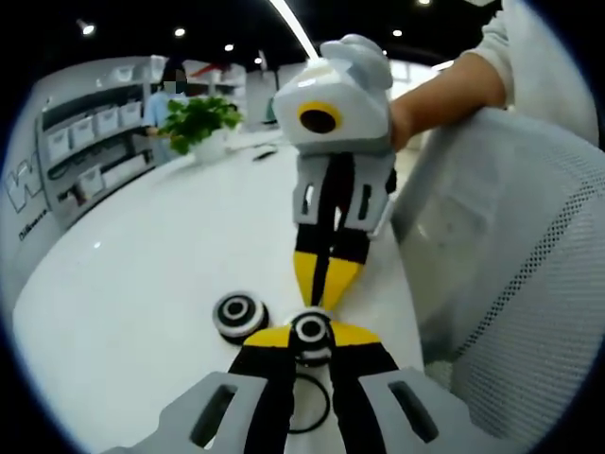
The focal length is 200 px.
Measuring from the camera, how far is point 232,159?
2.261 ft

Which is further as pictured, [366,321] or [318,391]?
[366,321]

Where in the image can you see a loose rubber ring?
(304, 406)

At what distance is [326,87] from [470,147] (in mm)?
200

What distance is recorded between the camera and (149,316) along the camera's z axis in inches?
5.62

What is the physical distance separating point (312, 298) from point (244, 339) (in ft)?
0.194

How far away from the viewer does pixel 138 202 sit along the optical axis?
43.8 cm

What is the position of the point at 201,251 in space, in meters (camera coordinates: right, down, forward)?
(-0.136, 0.023, 0.230)

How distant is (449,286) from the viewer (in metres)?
0.163

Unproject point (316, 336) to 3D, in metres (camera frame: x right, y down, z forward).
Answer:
(0.005, 0.066, 0.116)

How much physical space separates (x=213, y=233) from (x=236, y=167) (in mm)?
371

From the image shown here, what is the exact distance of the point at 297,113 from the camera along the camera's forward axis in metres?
0.095

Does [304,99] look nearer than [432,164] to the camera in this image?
Yes

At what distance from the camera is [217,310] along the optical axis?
135 millimetres

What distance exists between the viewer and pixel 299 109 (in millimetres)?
92

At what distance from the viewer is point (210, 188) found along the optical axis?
426 millimetres

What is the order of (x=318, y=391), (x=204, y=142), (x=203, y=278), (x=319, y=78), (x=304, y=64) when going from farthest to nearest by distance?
(x=304, y=64), (x=204, y=142), (x=203, y=278), (x=318, y=391), (x=319, y=78)

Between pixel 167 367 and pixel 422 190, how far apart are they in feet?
1.121
